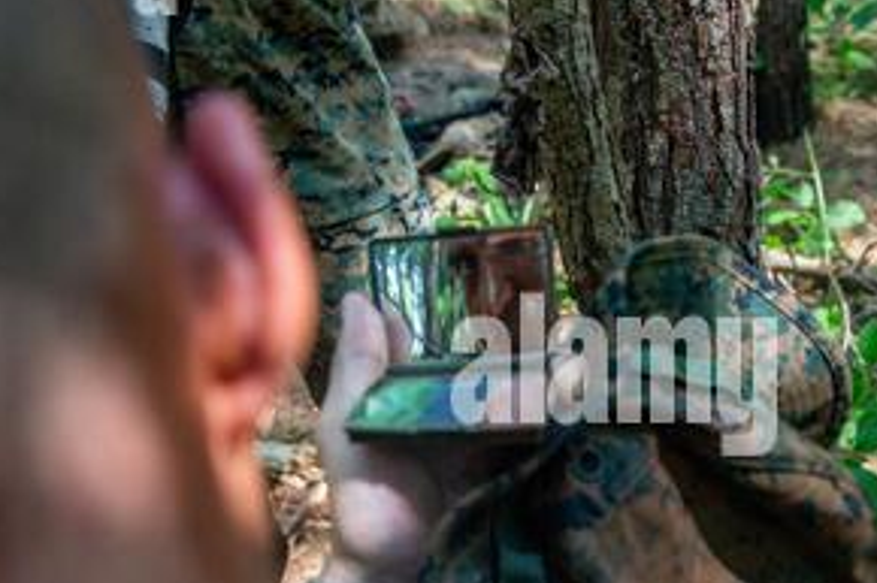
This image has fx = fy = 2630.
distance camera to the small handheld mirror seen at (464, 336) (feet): 4.6
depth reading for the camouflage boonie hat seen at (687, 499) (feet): 4.3
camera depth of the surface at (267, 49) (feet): 6.7
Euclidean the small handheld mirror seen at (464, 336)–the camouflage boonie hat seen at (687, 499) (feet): 0.6
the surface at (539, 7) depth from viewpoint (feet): 6.6
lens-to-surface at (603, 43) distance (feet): 6.7
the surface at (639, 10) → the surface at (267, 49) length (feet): 1.0
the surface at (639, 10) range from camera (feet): 6.5
